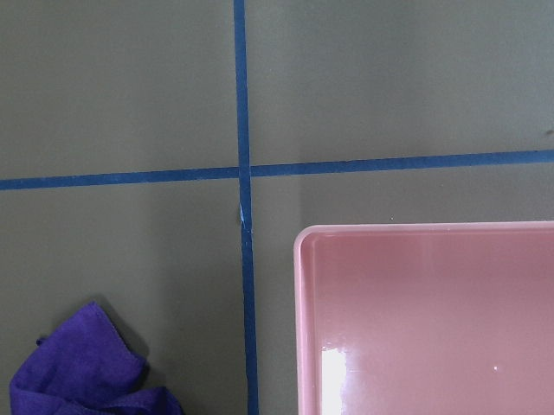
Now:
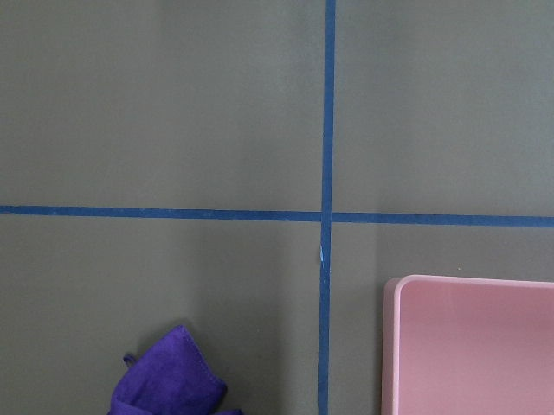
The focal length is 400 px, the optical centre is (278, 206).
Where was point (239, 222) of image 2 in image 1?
[149, 185]
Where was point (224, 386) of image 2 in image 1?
[145, 363]
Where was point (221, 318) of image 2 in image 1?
[137, 291]
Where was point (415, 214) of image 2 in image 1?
[342, 162]
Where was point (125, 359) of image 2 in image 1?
[38, 342]
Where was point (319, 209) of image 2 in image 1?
[236, 164]
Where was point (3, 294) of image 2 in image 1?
out of view
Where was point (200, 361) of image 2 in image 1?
[115, 339]
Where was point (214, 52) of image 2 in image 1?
out of view
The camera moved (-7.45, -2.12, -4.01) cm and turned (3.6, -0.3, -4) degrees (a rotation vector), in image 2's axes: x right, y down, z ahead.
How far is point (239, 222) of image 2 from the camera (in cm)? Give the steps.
Same point in image 1: (149, 185)
Lens distortion: small
Without the rotation = (149, 185) rotated by (-3.6, 0.3, 4) degrees = (152, 201)
Disparity in x = 152 - 239 = -87 px
Pixels from centre = 152 - 278 = -126 px
Depth = (focal length * move right - pixels from centre * move ahead) / disparity = (400 * (-7.45) - (-126) * (-4.01)) / (-87) = (-2980 - 505.26) / (-87) = -3485.26 / (-87) = 40.1 cm
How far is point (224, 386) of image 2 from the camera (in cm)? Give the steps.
Same point in image 1: (145, 363)
Lens distortion: small
Without the rotation = (145, 363) rotated by (-3.6, 0.3, 4) degrees = (132, 382)
Disparity in x = 132 - 224 = -92 px
Pixels from centre = 132 - 278 = -146 px
Depth = (focal length * move right - pixels from centre * move ahead) / disparity = (400 * (-7.45) - (-146) * (-4.01)) / (-92) = (-2980 - 585.46) / (-92) = -3565.46 / (-92) = 38.8 cm
